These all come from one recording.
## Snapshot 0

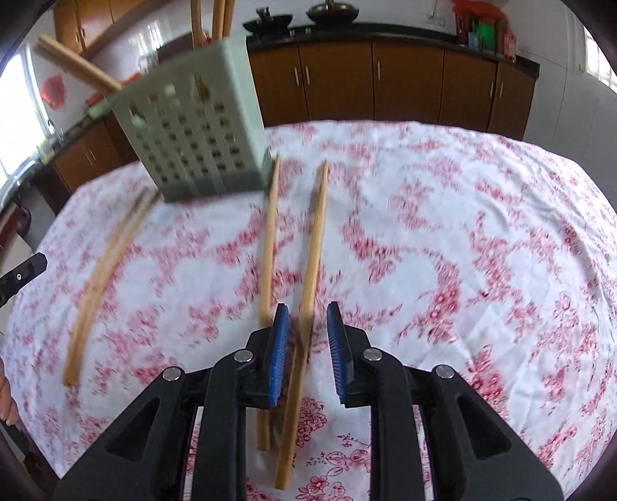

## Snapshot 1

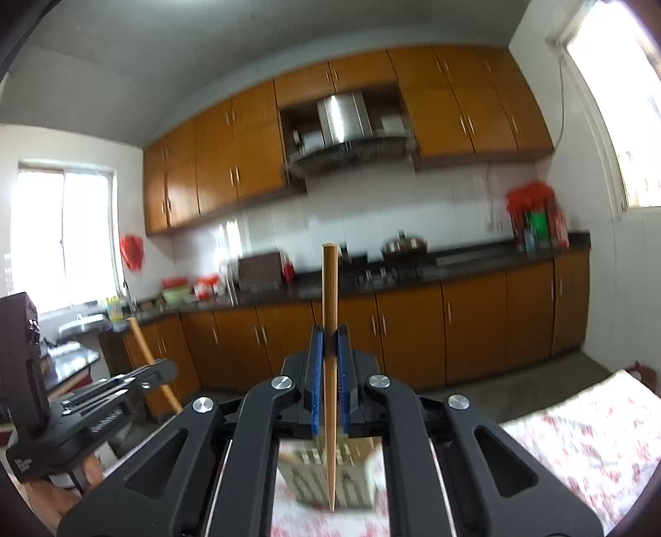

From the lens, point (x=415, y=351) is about 134.5 centimetres away.
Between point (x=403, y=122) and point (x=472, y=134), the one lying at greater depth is point (x=403, y=122).
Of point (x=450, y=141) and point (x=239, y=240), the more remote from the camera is point (x=239, y=240).
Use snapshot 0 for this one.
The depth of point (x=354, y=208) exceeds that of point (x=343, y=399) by 11.6 centimetres.
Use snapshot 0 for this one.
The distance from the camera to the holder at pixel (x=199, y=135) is 16.5 centimetres.
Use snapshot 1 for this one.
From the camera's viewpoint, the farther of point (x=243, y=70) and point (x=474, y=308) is point (x=243, y=70).
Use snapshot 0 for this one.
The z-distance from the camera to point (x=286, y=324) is 10.8 centimetres.
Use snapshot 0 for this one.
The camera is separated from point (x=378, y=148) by 23.9 centimetres.
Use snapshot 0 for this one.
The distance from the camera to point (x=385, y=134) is 26.0 centimetres.
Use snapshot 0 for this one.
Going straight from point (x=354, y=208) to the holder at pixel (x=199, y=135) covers 14.1 centimetres.
